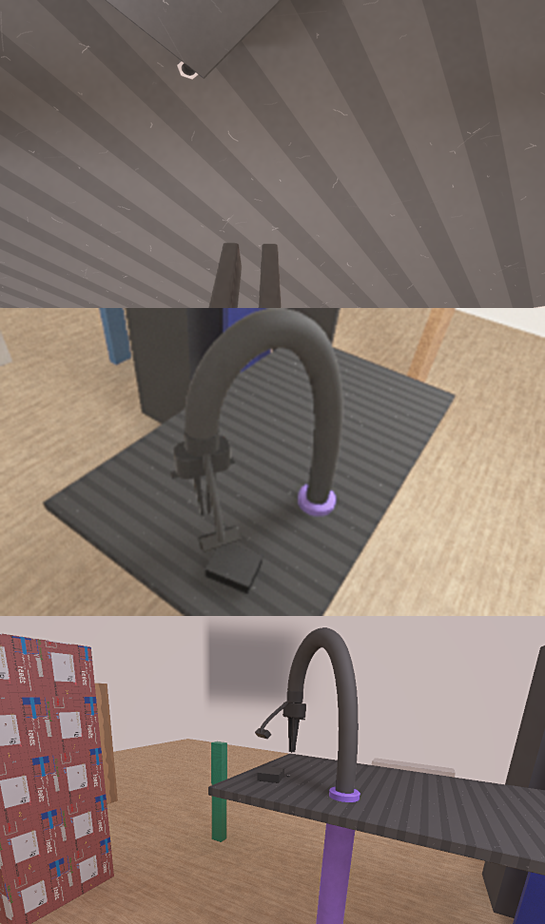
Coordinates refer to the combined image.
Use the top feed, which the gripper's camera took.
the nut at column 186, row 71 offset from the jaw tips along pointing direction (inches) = 3
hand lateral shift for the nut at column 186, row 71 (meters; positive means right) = -0.04
